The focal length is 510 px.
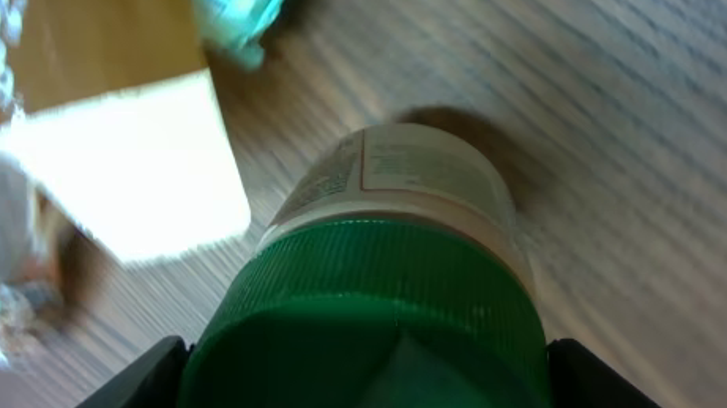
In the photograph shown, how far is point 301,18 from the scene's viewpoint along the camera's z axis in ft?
0.61

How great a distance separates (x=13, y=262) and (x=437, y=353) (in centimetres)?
20.1

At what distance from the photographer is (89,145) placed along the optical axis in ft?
0.44

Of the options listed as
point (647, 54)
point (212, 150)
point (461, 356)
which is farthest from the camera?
point (647, 54)

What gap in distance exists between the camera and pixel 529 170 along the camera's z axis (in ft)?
0.58

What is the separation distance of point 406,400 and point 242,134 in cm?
15.0

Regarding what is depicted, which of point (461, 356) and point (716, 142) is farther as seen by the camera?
point (716, 142)

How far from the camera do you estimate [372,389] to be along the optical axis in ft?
0.26

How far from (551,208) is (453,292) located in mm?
115

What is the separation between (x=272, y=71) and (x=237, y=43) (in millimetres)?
37

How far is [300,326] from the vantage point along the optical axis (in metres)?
0.08

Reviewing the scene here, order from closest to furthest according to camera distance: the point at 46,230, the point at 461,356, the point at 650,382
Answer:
1. the point at 461,356
2. the point at 650,382
3. the point at 46,230

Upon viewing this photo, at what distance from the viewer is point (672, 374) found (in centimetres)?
18.3

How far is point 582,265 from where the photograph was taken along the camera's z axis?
0.596ft

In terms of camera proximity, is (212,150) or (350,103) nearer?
(212,150)

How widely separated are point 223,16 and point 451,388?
127 millimetres

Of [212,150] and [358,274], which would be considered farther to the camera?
[212,150]

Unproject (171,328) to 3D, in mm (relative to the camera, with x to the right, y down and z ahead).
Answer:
(-89, 58, 244)

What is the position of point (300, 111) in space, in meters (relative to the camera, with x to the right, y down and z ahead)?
(-0.024, -0.036, 0.196)

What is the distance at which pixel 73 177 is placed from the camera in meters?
0.14

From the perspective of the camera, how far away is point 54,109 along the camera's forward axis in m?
0.13

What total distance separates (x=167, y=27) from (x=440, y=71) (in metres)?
0.09

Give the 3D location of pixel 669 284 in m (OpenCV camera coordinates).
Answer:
(0.107, 0.028, 0.175)
